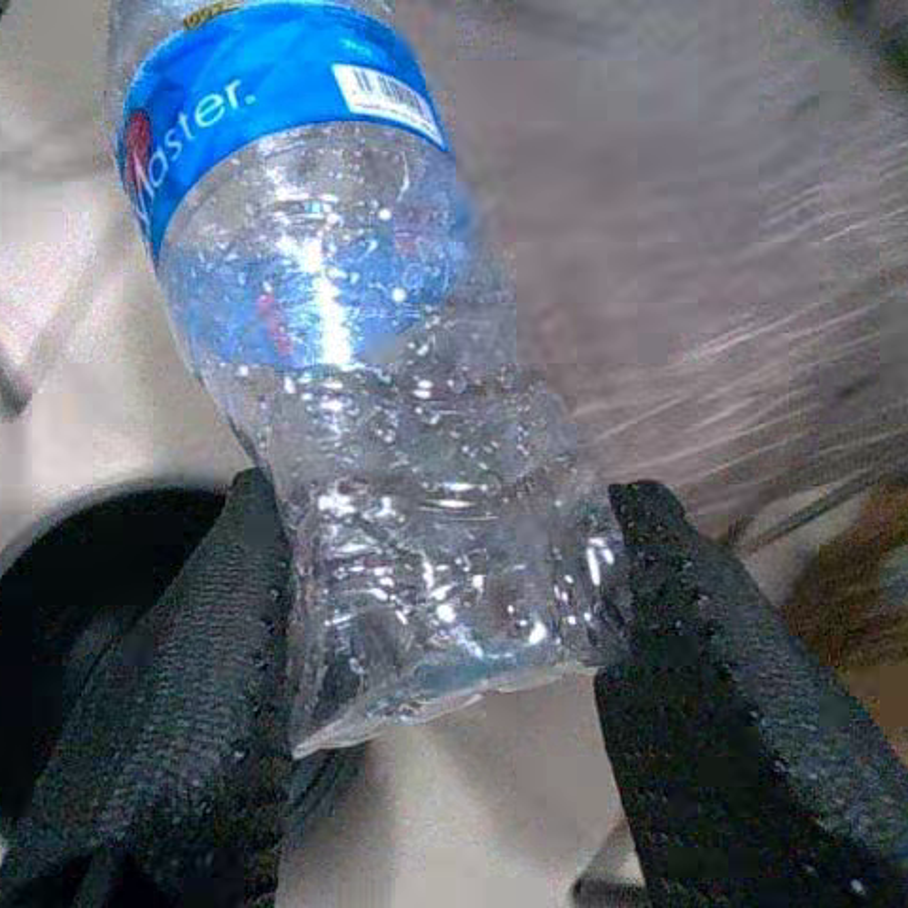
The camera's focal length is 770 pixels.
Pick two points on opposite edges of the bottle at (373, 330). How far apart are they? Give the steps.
Actual size ≈ 4.4 cm
Opposite edges: (203, 382), (507, 290)
Apparent size = sqrt((507 - 203)^2 + (382 - 290)^2) = 318 px
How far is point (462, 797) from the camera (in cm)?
67.2
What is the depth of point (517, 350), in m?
0.102
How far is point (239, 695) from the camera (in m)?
0.063
